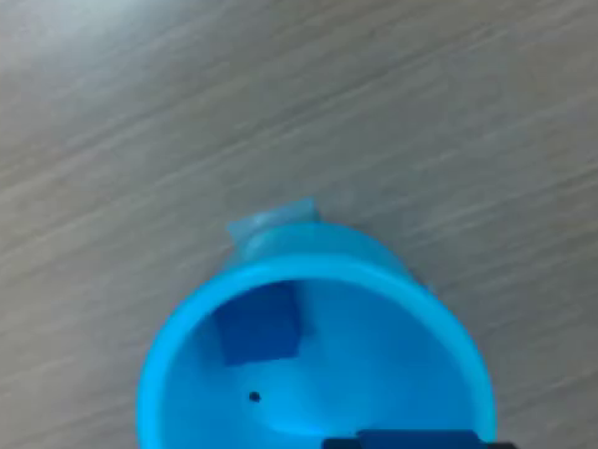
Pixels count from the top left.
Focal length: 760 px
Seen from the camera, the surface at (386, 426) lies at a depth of 27.8 cm.
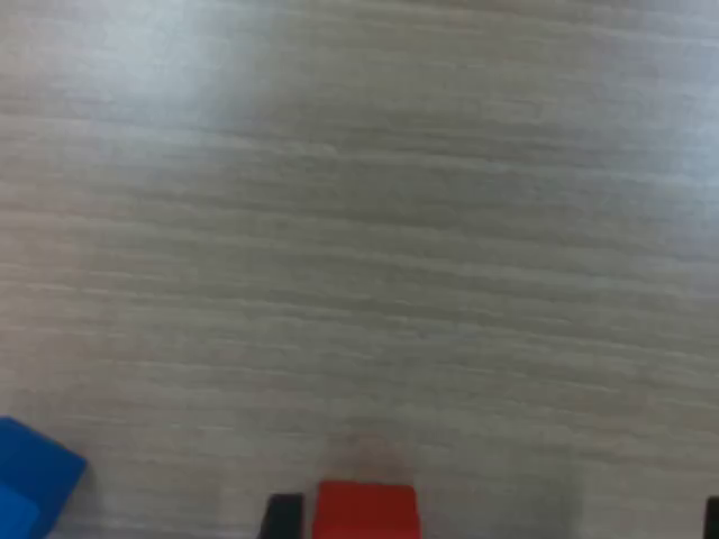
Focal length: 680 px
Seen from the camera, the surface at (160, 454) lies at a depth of 18.2 cm.
